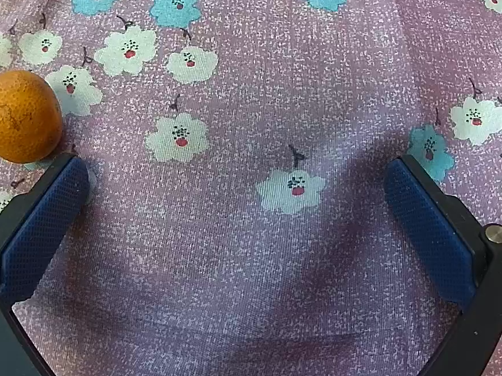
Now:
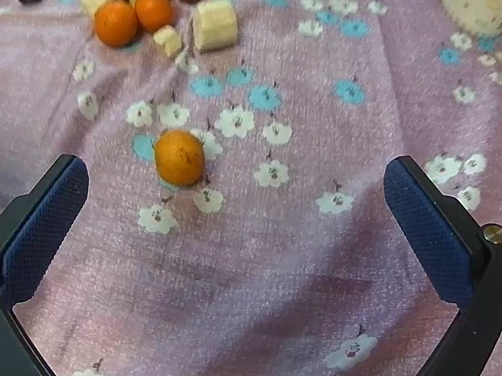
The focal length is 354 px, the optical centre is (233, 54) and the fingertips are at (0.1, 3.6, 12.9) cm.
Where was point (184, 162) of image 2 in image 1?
[8, 127]
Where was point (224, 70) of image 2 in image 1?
out of view
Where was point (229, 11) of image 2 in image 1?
out of view
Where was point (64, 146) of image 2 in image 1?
out of view
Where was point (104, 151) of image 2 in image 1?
out of view
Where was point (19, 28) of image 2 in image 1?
out of view
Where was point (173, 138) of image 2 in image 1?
out of view
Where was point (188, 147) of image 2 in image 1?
[16, 101]
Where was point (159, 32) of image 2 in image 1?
out of view
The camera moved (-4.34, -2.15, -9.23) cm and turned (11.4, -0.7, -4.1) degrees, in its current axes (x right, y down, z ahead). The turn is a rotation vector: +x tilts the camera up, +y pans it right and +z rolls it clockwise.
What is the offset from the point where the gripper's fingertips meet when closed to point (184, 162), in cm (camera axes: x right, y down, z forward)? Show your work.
Match in image 1: (8, 127)
Lens distortion: too large to triangulate
Estimated depth ≈ 17.8 cm
Right of the camera ≈ -2.6 cm
Down from the camera ≈ 5.6 cm
From the fingertips = (right, down, depth) − fingertips = (-2.6, 5.6, 17.8) − (0.1, 3.6, 12.9) = (-2.7, 2.0, 4.9) cm
Between the fingers? no
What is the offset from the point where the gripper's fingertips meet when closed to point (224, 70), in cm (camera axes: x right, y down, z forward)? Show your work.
Match in image 1: out of view, so can't triangulate
Estimated depth ≈ 25.9 cm
Right of the camera = (x − centre x) × depth / focal length = (224 − 233) × 25.9 / 354 = -0.7 cm
Down from the camera = (y − centre y) × depth / focal length = (70 − 54) × 25.9 / 354 = 1.2 cm
From the fingertips = (right, down, depth) − fingertips = (-0.7, 1.2, 25.9) − (0.1, 3.6, 12.9) = (-0.8, -2.4, 13.0) cm
Between the fingers? no
